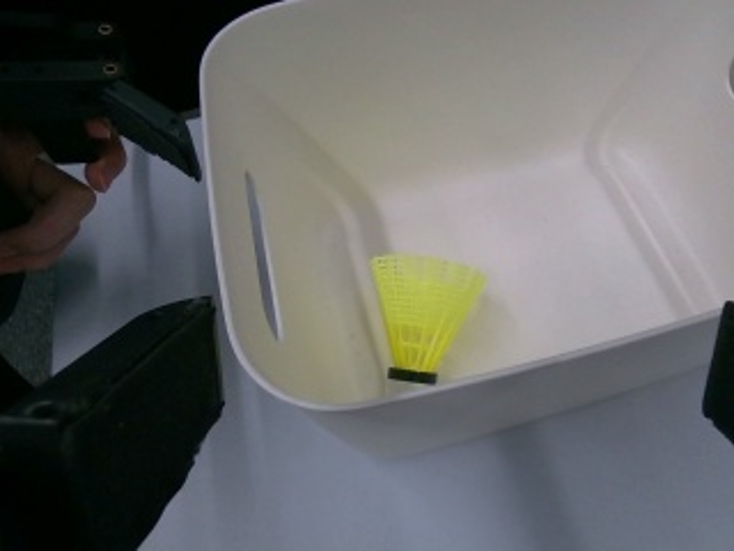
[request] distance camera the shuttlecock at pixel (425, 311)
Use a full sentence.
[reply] From the lens, the shuttlecock at pixel (425, 311) is about 264mm away.
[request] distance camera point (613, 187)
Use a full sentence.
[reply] From the lens, point (613, 187) is about 324mm away.
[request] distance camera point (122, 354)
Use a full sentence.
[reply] From the lens, point (122, 354) is about 65mm away.
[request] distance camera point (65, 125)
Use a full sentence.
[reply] From the lens, point (65, 125) is about 212mm away.
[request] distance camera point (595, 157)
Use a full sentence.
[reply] From the lens, point (595, 157) is about 334mm away.
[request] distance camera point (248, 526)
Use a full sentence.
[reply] From the lens, point (248, 526) is about 262mm away.
